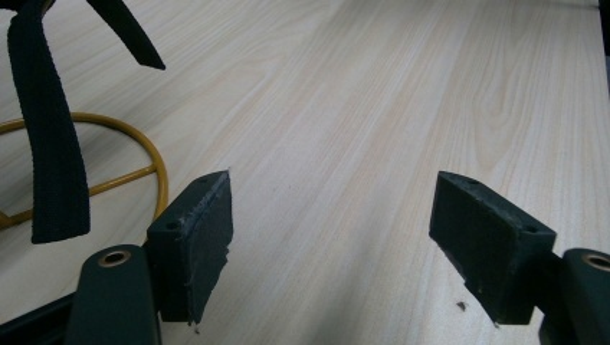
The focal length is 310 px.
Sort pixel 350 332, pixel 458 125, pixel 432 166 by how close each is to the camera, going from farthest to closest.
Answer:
pixel 458 125 > pixel 432 166 > pixel 350 332

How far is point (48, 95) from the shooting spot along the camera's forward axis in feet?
0.271

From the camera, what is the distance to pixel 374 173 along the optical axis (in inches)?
7.11

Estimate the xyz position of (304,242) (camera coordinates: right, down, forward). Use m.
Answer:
(0.000, 0.034, 0.155)

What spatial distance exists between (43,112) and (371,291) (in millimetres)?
134

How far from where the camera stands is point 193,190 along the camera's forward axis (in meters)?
0.085

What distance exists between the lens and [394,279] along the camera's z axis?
14.4 centimetres

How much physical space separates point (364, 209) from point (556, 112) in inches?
6.34

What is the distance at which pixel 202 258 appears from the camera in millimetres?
74

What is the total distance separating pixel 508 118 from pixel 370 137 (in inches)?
3.84

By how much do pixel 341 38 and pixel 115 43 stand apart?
189 millimetres

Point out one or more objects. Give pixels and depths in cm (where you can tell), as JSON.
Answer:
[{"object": "strap", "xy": [49, 144], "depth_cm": 8.2}, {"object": "ring", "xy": [154, 178]}]

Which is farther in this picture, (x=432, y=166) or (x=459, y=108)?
(x=459, y=108)

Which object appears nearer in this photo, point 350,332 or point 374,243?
point 350,332

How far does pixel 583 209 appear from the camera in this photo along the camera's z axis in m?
0.167

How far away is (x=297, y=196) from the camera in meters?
0.171

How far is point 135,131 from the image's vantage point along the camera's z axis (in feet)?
0.638

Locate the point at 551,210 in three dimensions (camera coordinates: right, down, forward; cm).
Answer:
(13.3, 2.0, 16.7)
